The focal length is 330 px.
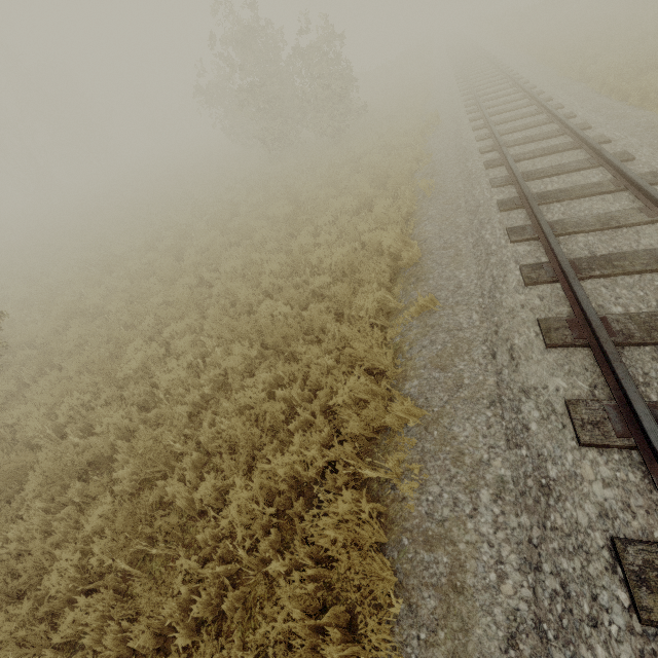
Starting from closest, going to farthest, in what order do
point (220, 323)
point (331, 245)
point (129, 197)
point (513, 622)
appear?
point (513, 622), point (220, 323), point (331, 245), point (129, 197)

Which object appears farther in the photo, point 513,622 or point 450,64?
point 450,64

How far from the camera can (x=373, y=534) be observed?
3348 mm

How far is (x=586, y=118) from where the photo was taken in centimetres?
868

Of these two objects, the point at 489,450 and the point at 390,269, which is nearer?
the point at 489,450

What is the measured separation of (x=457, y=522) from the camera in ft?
9.62

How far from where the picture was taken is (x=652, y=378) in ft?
10.5

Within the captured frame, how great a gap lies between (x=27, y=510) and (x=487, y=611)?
6301 millimetres

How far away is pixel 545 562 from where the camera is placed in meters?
2.51

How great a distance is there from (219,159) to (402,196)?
19.2 m

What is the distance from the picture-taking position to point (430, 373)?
4.24 m

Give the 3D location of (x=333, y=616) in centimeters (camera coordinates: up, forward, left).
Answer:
(-252, 288, -4)

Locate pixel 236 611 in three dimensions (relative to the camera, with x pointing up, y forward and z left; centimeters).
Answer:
(-276, 322, 90)

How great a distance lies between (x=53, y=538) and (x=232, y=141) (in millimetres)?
23750

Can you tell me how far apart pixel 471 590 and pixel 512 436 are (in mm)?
1419

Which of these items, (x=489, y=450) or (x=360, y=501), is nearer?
(x=489, y=450)

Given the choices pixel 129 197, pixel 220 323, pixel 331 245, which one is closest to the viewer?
pixel 220 323

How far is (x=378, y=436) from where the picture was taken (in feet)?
13.6

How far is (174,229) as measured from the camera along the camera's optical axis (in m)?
12.7

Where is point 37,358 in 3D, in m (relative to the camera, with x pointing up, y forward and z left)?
(-0.71, 7.93, 7.03)

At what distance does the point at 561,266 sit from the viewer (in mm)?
4438

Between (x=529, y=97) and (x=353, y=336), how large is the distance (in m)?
12.1

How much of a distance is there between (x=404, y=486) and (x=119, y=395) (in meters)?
5.68
